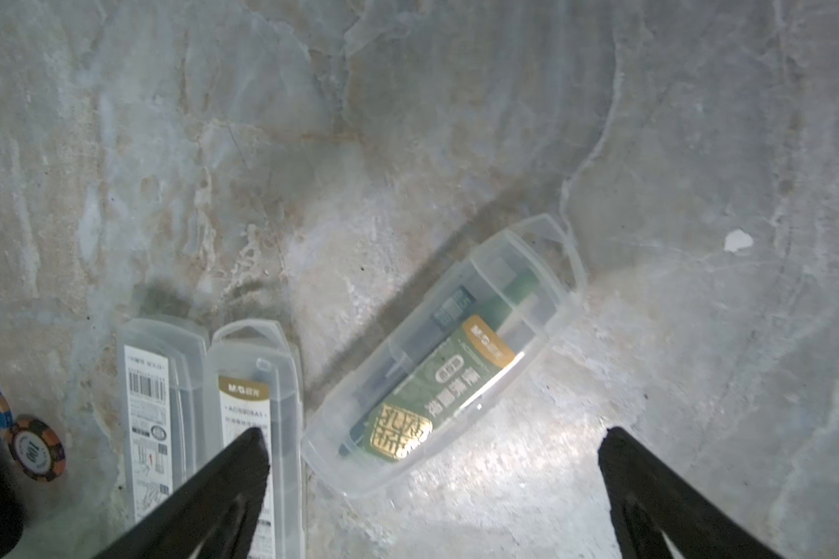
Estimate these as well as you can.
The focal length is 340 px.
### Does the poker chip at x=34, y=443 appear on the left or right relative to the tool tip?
left

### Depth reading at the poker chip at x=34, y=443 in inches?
about 8 inches

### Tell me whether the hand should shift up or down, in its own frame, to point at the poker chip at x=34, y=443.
down

